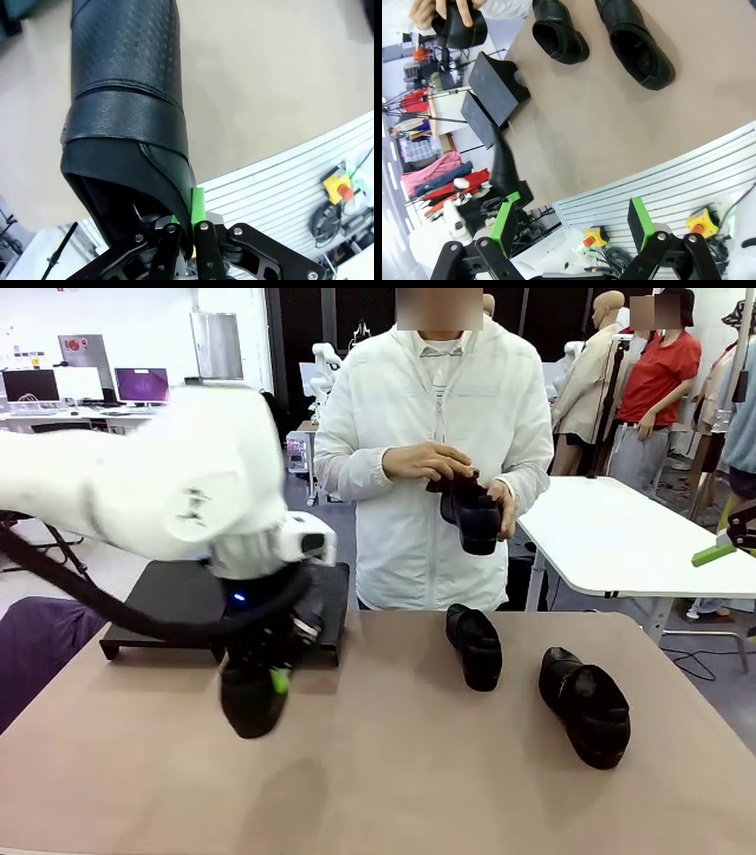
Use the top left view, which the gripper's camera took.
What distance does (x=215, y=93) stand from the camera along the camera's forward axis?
1.034 feet

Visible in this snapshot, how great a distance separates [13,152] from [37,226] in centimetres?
19.5

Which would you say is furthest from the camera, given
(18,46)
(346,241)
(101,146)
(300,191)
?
(346,241)

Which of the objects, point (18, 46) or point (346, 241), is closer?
point (18, 46)

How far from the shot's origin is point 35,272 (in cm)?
97.0

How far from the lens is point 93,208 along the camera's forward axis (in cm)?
11.5

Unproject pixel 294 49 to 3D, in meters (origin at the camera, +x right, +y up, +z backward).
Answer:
(0.175, 0.153, -0.292)

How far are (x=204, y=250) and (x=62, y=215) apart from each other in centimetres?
42.0

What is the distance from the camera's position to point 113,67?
0.319 feet

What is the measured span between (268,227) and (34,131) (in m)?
0.658

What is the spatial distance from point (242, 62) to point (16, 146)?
17.54 inches

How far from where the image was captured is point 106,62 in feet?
0.322

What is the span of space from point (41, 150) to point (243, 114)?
0.367 meters

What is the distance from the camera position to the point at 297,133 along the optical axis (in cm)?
34.3

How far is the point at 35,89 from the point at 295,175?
636mm

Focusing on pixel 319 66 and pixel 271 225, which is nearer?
pixel 319 66

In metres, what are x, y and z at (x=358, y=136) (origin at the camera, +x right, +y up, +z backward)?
(0.516, 0.021, -0.495)

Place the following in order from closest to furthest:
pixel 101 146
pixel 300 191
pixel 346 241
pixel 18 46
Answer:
pixel 101 146 < pixel 18 46 < pixel 300 191 < pixel 346 241

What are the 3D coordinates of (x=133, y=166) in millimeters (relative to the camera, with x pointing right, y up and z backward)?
(-24, -10, -91)

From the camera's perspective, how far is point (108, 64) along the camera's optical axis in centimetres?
9.8

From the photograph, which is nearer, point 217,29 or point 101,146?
point 101,146

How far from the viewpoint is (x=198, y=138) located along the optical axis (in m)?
0.339

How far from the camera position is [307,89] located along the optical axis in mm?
316
